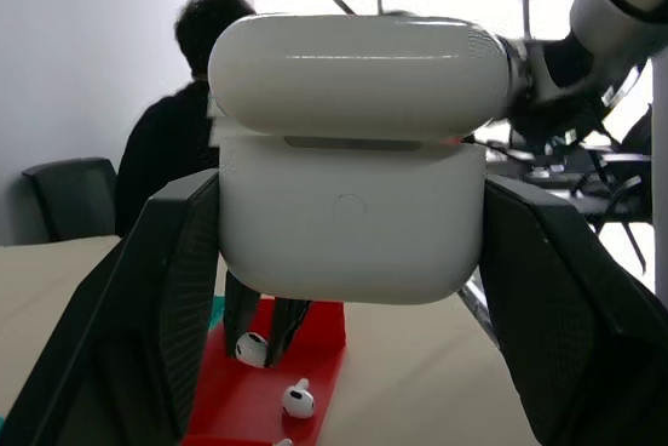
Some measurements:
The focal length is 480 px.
Camera-to-red tray located at (218, 424) range? No need to be exact. Tell me briefly.
Answer:
It's 10 inches away.
width check, the earbud located at (298, 404) vs 0.3 inches: is it wider
(Y/N)
Answer:
Y
